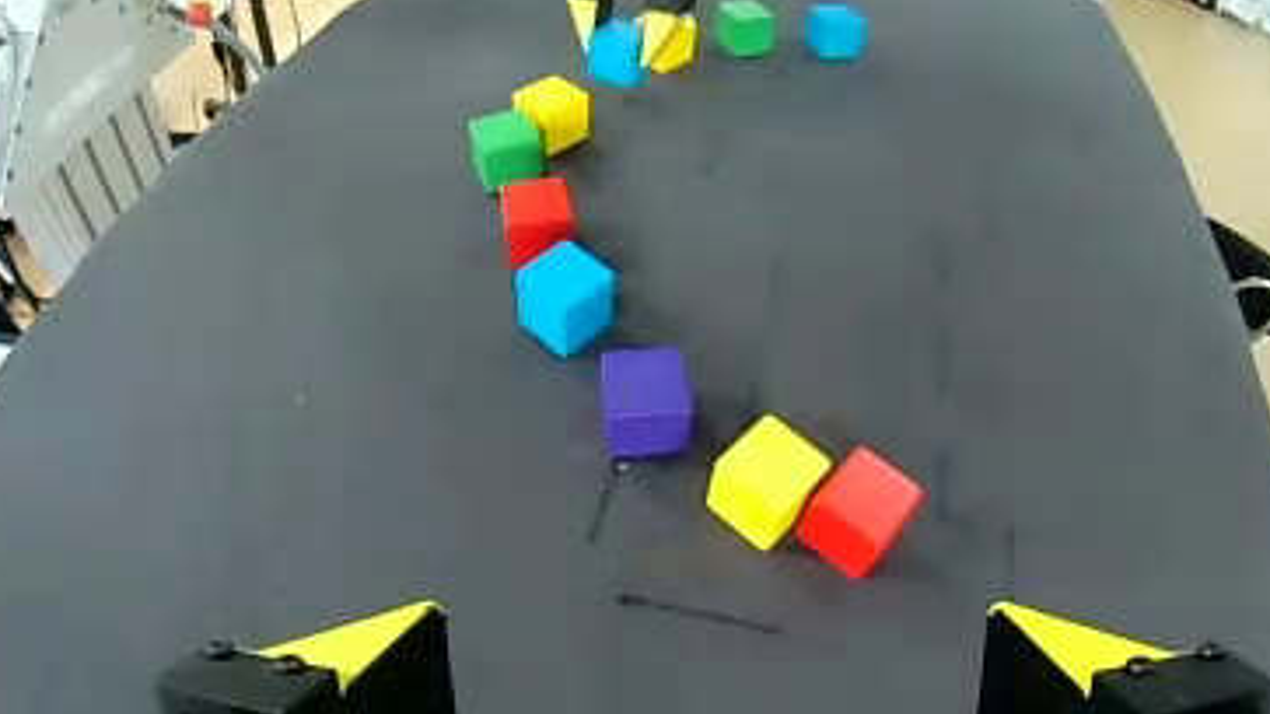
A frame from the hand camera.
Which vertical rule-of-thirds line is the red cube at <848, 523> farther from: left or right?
left

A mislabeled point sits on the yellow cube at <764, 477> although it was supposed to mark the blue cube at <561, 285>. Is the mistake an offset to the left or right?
right

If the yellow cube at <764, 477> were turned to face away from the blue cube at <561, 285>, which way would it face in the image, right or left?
right

